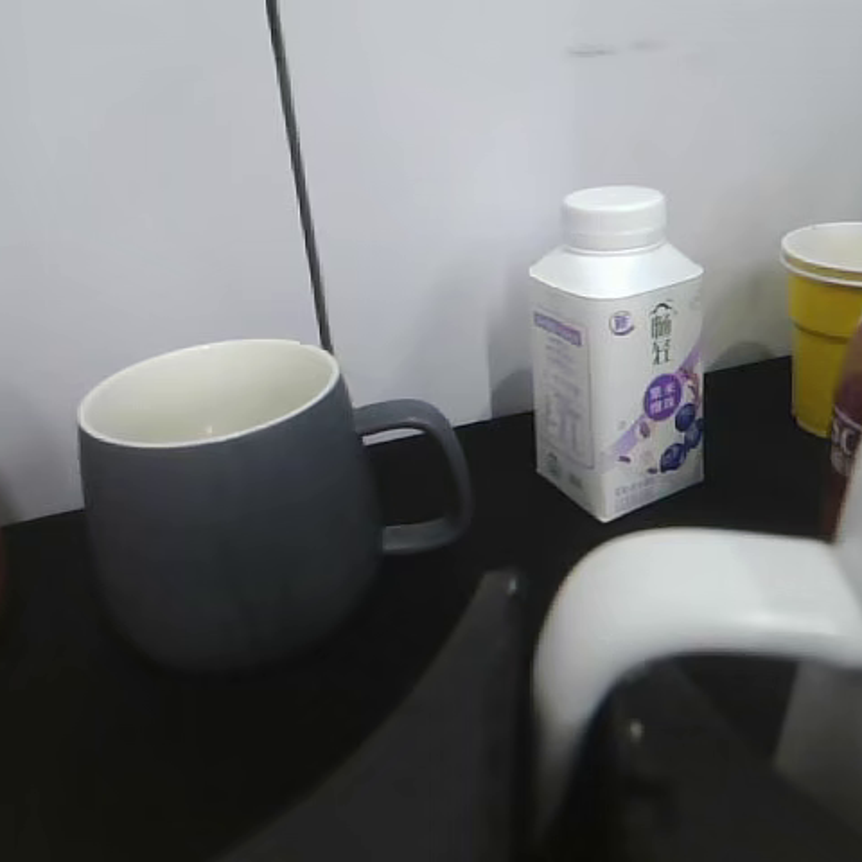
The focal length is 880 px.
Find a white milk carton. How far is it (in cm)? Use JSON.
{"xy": [615, 324], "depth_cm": 32.1}
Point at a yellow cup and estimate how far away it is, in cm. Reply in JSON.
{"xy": [835, 261], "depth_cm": 39.6}
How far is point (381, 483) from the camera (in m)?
0.383
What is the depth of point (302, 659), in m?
0.283
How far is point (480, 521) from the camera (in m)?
0.352
